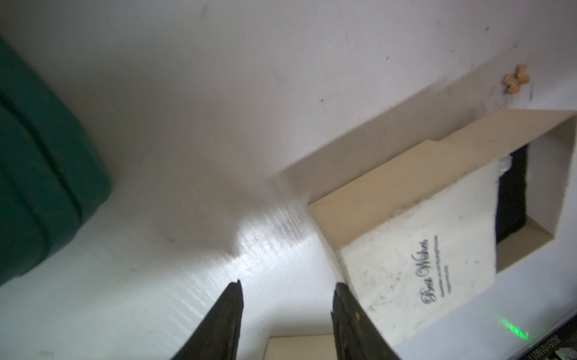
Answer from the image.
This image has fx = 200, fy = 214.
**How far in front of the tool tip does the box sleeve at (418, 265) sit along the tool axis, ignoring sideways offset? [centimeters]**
0.6 cm.

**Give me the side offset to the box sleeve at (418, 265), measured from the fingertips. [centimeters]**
Right 6.2 cm.

